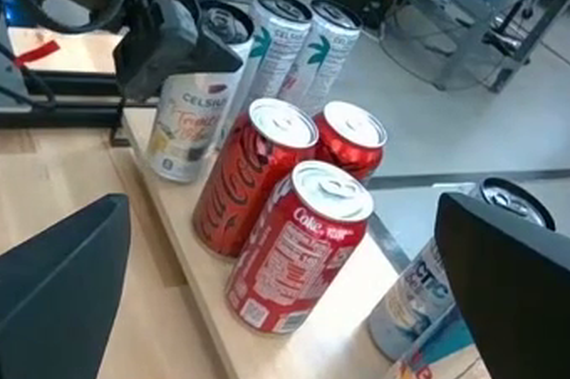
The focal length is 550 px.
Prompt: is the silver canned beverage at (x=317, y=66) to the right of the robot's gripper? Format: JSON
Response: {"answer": true}

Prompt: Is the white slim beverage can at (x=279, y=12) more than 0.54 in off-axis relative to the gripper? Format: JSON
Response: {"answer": true}

